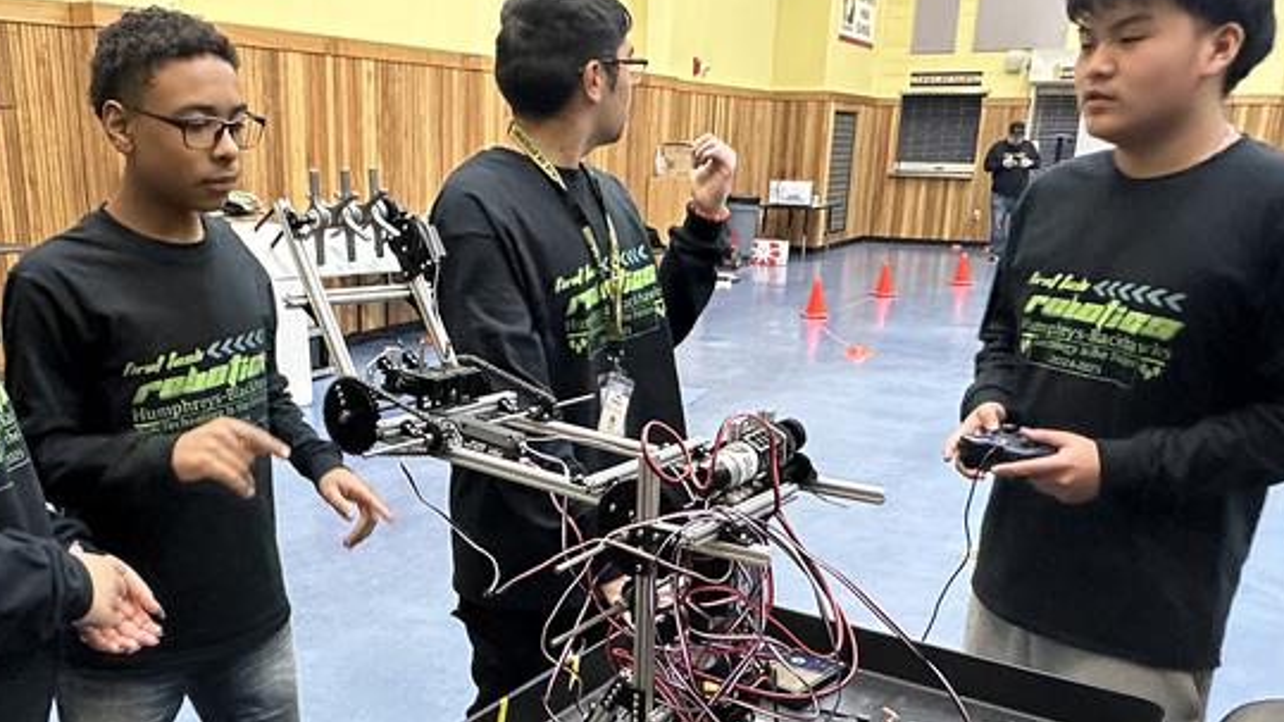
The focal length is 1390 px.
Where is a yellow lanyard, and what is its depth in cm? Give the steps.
Location: (587, 229)
Edges: (515, 120), (622, 341)
Apparent size = √((622 - 515)² + (341 - 120)²) = 246 px
Actual size ≈ 39.2 cm
Depth = focal length × actual size / apparent size = 1390 × 39.2 / 246 = 221.5 cm
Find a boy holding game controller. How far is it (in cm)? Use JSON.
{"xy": [1154, 394], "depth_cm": 182.0}
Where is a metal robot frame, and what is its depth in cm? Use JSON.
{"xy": [630, 711], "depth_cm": 132.2}
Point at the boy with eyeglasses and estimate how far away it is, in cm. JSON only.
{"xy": [170, 458], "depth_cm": 172.9}
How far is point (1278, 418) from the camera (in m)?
1.743
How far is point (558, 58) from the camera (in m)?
2.134
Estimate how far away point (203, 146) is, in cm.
183.5
